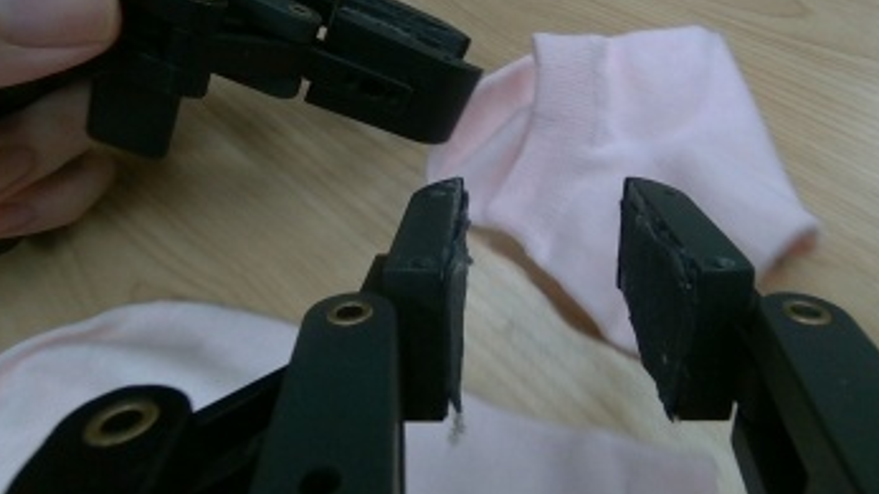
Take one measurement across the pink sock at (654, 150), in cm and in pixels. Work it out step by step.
True size ≈ 8.3 cm
Edge pixels: (515, 234), (748, 95)
Size in the image = √((748 - 515)² + (234 - 95)²) = 271 px
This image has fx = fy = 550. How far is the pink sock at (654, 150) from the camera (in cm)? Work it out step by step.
Depth = focal length × true size / size in the image = 550 × 8.3 / 271 = 16.8 cm
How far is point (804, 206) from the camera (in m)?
0.156
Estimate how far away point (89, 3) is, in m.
0.101
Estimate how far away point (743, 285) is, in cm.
7.0
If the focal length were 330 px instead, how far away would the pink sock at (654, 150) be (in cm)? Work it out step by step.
Depth = focal length × true size / size in the image = 330 × 8.3 / 271 = 10.1 cm
